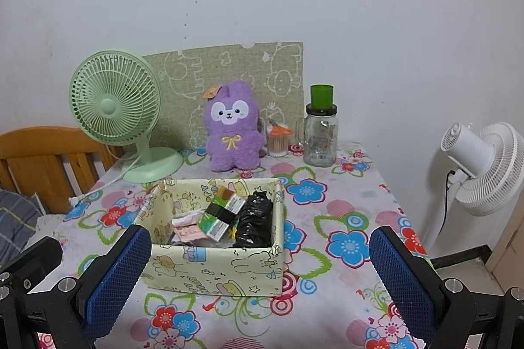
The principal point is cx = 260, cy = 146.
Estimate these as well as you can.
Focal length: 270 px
Assuming the axes x right, y down, z forward, what is the location of the purple plush in centimeters relative to the camera? (-5.8, -2.0, 61.4)
How many centimeters is the white fan from the camera along each axis? The axes are x right, y down, z forward; give signed x, y, z. (60.5, 9.8, 52.5)
